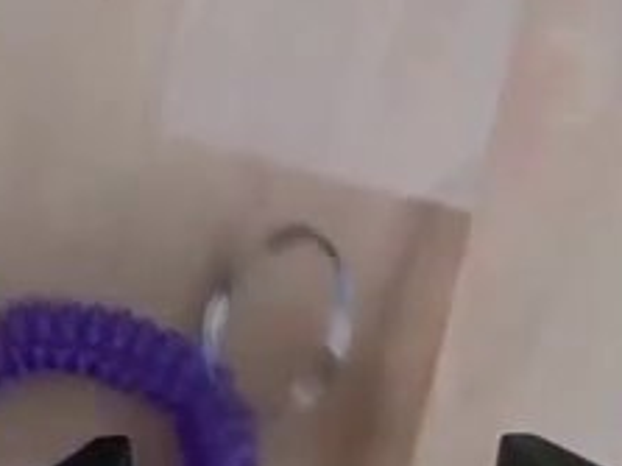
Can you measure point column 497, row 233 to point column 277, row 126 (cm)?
3.1
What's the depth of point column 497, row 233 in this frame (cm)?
11.6
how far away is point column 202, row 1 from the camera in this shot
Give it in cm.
11.3
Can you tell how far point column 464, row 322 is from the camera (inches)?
4.5
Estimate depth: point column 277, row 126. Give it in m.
0.113
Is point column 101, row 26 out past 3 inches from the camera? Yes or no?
Yes
